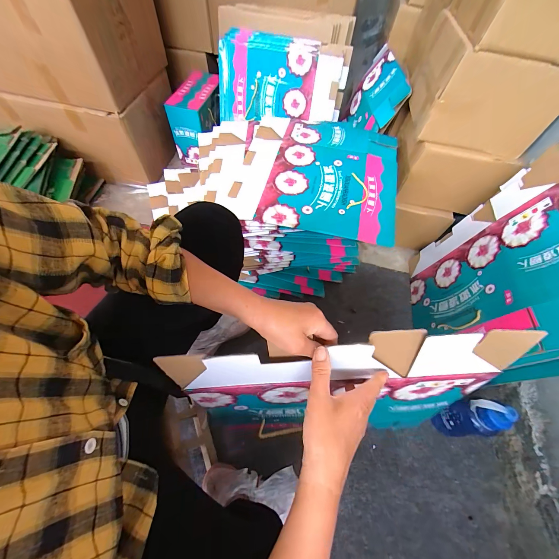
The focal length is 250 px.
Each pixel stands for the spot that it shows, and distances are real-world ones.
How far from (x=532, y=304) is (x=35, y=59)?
4.847 feet

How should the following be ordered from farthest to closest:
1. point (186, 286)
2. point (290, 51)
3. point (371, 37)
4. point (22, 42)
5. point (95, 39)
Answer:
1. point (371, 37)
2. point (290, 51)
3. point (95, 39)
4. point (22, 42)
5. point (186, 286)

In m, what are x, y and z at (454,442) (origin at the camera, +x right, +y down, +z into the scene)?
(0.478, 0.446, 0.681)

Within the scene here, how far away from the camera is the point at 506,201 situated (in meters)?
0.678

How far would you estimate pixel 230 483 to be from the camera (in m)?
0.490

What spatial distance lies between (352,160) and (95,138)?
0.958m

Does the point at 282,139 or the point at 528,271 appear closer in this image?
the point at 528,271

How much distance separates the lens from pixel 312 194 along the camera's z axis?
2.237ft

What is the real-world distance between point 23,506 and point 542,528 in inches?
34.39

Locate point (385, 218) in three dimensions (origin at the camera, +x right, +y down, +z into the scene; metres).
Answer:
(0.277, -0.160, 0.650)

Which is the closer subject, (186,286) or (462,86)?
(186,286)

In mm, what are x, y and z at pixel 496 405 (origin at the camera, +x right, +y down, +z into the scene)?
(449, 261, 516)

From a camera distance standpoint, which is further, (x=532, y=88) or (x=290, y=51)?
(x=290, y=51)

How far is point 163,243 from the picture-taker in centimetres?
29.6

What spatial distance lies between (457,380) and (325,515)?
0.287m

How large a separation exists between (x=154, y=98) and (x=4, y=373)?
1.269 m

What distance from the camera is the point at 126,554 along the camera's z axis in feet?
0.868

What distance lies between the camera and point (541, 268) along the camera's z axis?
0.534 meters

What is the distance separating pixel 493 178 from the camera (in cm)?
78.2

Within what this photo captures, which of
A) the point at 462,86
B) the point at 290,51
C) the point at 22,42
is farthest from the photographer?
the point at 290,51

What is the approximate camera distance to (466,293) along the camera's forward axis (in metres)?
0.688

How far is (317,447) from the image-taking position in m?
0.234

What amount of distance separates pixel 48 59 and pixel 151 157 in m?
0.579
